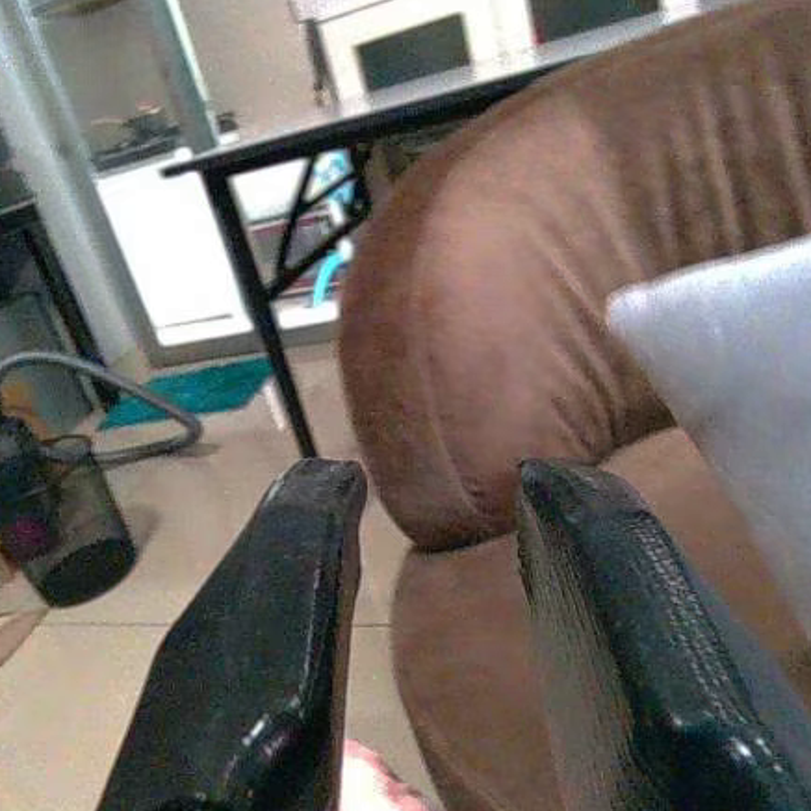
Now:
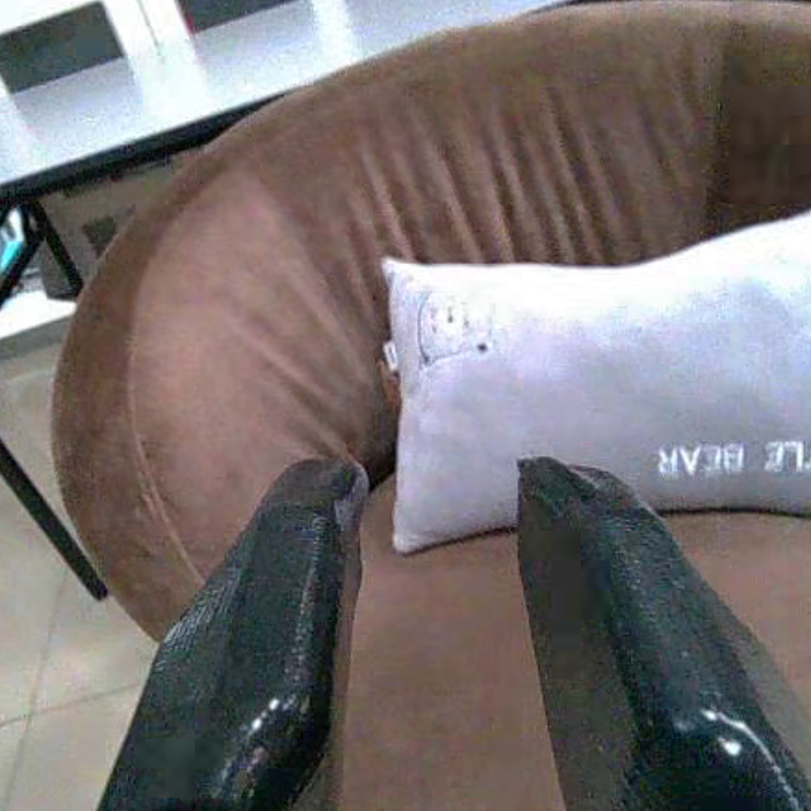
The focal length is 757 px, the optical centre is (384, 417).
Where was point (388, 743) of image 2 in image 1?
hidden
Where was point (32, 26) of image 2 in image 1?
[399, 35]
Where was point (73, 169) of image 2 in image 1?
[401, 113]
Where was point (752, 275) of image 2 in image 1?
out of view
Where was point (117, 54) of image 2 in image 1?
[465, 61]
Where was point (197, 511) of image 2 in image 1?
[456, 377]
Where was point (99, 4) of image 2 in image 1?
[459, 16]
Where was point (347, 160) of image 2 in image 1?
[677, 91]
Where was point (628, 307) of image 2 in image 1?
out of view
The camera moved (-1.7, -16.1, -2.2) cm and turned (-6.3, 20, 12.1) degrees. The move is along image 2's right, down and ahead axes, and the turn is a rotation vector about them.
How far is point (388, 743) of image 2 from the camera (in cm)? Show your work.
In image 1: hidden, so can't triangulate
Depth: about 55.4 cm
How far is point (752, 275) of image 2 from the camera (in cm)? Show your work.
In image 1: out of view, so can't triangulate
Depth: about 56.7 cm
